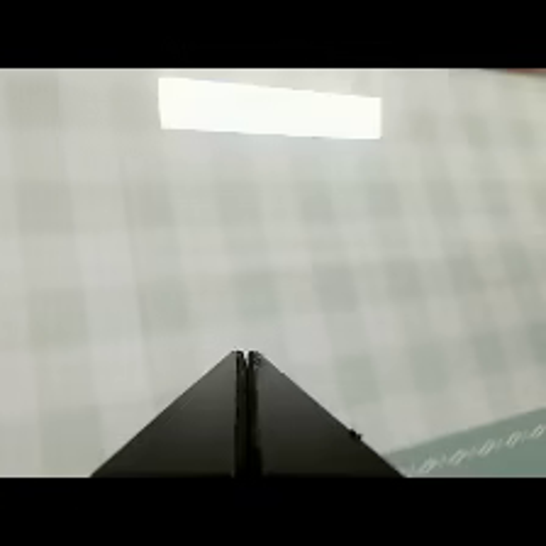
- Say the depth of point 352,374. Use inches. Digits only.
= 18.8
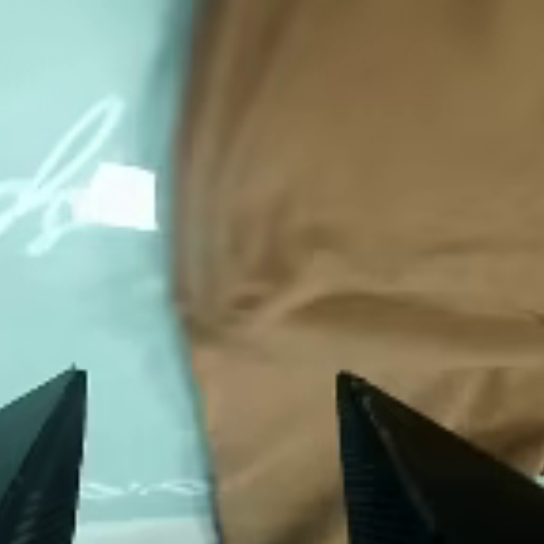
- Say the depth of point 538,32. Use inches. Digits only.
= 9.3
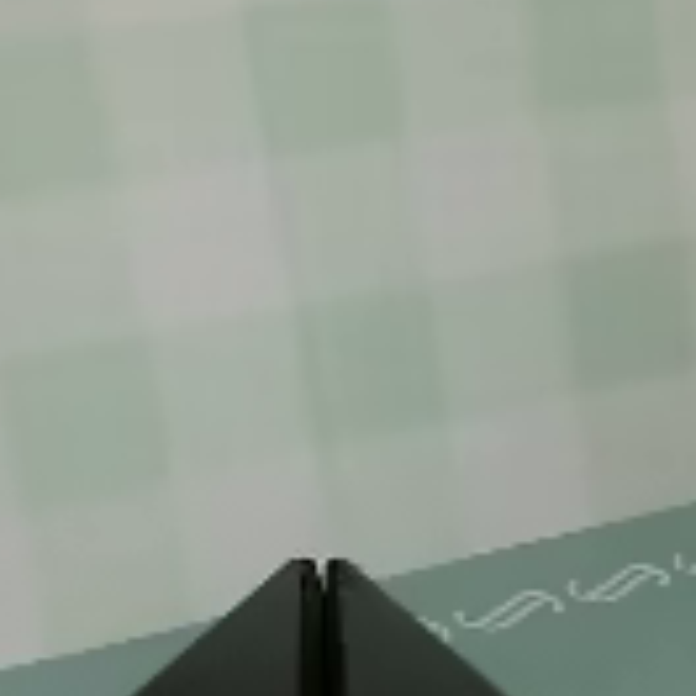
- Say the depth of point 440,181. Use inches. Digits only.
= 13.7
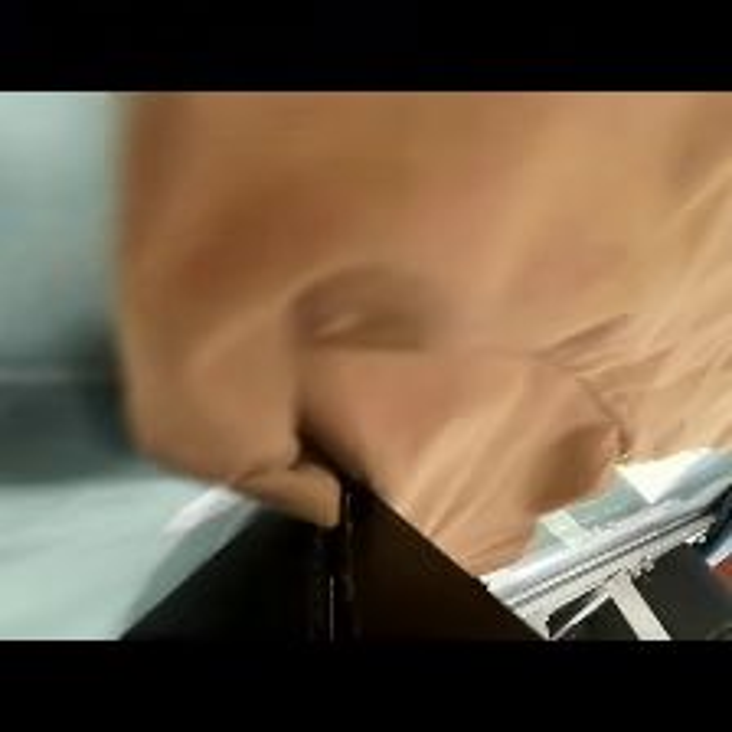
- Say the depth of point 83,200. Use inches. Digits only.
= 3.7
